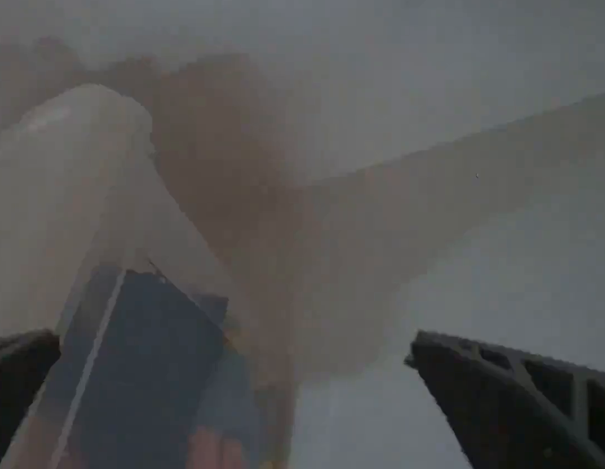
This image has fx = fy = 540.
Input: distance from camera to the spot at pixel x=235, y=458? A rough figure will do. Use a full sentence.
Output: The range from the camera to the spot at pixel x=235, y=458 is 31 centimeters.
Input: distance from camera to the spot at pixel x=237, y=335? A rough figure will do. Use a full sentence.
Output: The range from the camera to the spot at pixel x=237, y=335 is 35 centimeters.
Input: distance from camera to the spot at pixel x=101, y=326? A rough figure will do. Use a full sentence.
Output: The range from the camera to the spot at pixel x=101, y=326 is 23 centimeters.
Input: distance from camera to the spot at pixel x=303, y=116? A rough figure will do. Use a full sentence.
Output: The range from the camera to the spot at pixel x=303, y=116 is 47 centimeters.
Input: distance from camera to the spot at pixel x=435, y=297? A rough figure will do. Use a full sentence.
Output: The range from the camera to the spot at pixel x=435, y=297 is 39 centimeters.
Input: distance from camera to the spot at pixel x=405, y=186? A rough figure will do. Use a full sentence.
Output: The range from the camera to the spot at pixel x=405, y=186 is 47 centimeters.
